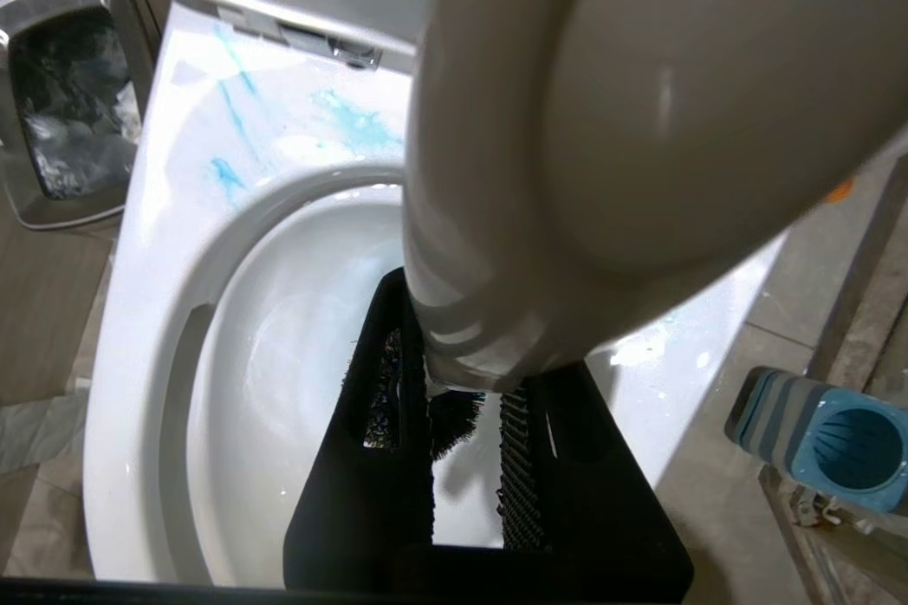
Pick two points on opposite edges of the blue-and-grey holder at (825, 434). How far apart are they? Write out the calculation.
True span: about 10.1 cm
Edges: (806, 485), (844, 389)
Apparent span = sqrt((844 - 806)^2 + (485 - 389)^2) = 103 px
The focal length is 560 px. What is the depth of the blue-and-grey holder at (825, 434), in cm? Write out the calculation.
Distance from the camera = focal length * true span / apparent span = 560 * 10.1 / 103 = 54.9 cm
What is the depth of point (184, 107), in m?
0.35
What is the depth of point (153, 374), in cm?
37.4
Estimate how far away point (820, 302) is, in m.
0.69
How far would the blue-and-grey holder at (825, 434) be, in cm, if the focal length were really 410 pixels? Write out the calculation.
Distance from the camera = focal length * true span / apparent span = 410 * 10.1 / 103 = 40.2 cm
